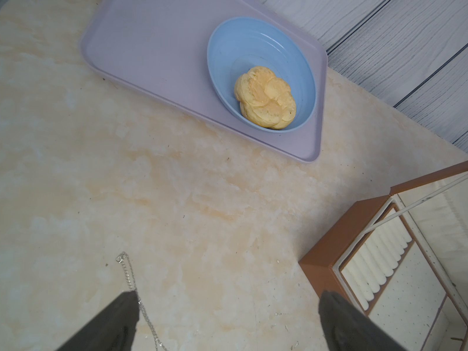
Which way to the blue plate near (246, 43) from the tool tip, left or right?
Right!
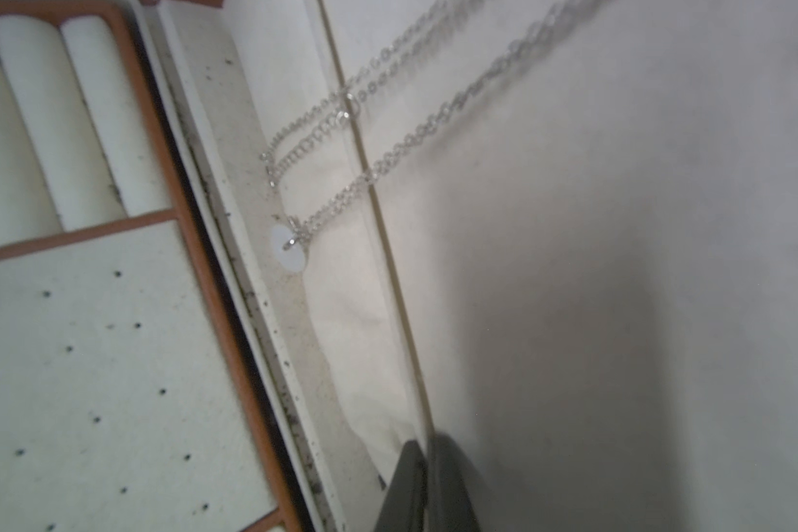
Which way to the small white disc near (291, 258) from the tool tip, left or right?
Left!
